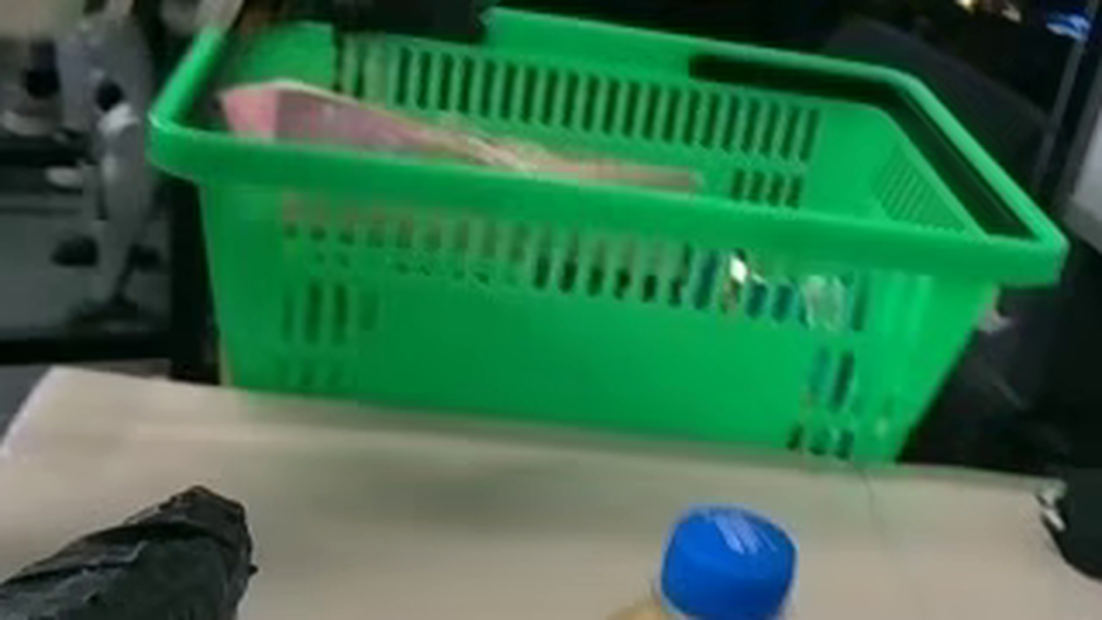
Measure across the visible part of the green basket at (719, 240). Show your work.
True size: about 37.0 cm
Edge pixels: (184, 177), (1053, 280)
Size in the image = sqrt((1053 - 184)^2 + (280 - 177)^2) = 875 px
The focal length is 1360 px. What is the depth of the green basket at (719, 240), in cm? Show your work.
Depth = focal length * true size / size in the image = 1360 * 37.0 / 875 = 57.5 cm
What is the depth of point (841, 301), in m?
0.597
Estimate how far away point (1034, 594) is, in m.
0.550
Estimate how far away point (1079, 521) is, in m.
0.568
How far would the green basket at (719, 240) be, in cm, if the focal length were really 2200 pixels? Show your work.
Depth = focal length * true size / size in the image = 2200 * 37.0 / 875 = 93.0 cm
